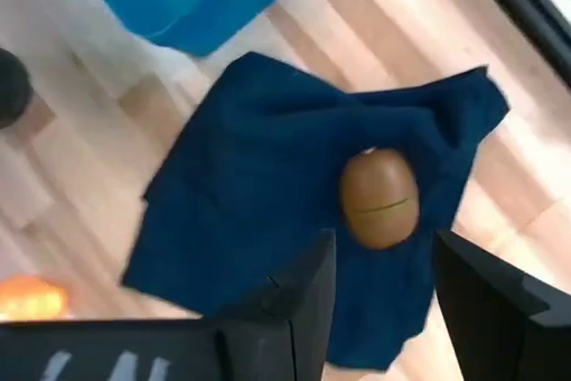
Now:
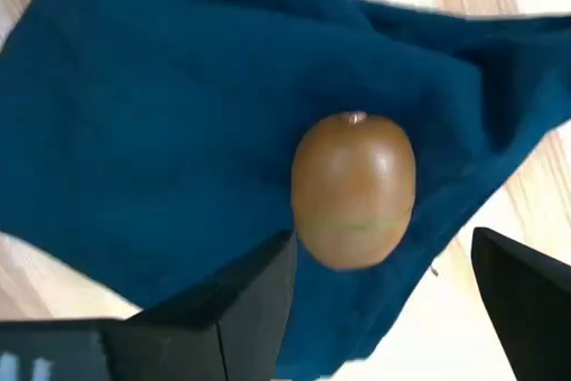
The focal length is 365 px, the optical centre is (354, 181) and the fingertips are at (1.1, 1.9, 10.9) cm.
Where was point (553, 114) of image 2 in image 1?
[476, 122]
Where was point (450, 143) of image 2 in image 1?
[428, 153]
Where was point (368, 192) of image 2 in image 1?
[386, 191]
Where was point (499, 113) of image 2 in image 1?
[449, 129]
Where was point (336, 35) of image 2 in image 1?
[346, 113]
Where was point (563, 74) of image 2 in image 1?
[472, 100]
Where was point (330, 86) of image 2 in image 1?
[350, 139]
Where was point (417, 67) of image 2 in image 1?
[395, 118]
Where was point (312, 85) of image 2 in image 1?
[340, 141]
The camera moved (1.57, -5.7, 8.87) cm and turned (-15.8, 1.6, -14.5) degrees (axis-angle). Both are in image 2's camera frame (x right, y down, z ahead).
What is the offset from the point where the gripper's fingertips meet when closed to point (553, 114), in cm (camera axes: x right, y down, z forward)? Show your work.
Match in image 1: (476, 122)
Lens distortion: small
Corrected for the turn = (476, 122) rotated by (15.8, -1.6, 14.5) degrees = (498, 48)
Disparity in y = 48 - 114 = -66 px
Pixels from centre = 48 - 181 = -133 px
Depth = (focal length × move down - pixels from centre × move ahead) / disparity = (365 × (-5.7) - (-133) × 8.87) / (-66) = (-2080.5 - (-1179.71)) / (-66) = -900.79 / (-66) = 13.6 cm
Right of the camera = (x - centre x) × depth / focal length = (553 - 354) × 13.6 / 365 = 7.4 cm
Down from the camera = (y - centre y) × depth / focal length = (114 - 181) × 13.6 / 365 = -2.5 cm
From the fingertips = (right, down, depth) - fingertips = (7.4, -2.5, 13.6) - (1.1, 1.9, 10.9) = (6.3, -4.4, 2.7) cm
Is that point where the fingertips would close? no
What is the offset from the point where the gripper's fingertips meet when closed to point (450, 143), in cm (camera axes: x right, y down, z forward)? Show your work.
Match in image 1: (428, 153)
Lens distortion: small
Corrected for the turn = (428, 153) rotated by (15.8, -1.6, 14.5) degrees = (439, 68)
Disparity in y = 68 - 143 = -75 px
Pixels from centre = 68 - 181 = -113 px
Depth = (focal length × move down - pixels from centre × move ahead) / disparity = (365 × (-5.7) - (-113) × 8.87) / (-75) = (-2080.5 - (-1002.31)) / (-75) = -1078.19 / (-75) = 14.4 cm
Right of the camera = (x - centre x) × depth / focal length = (450 - 354) × 14.4 / 365 = 3.8 cm
Down from the camera = (y - centre y) × depth / focal length = (143 - 181) × 14.4 / 365 = -1.5 cm
From the fingertips = (right, down, depth) - fingertips = (3.8, -1.5, 14.4) - (1.1, 1.9, 10.9) = (2.7, -3.4, 3.5) cm
Is that point where the fingertips would close? no
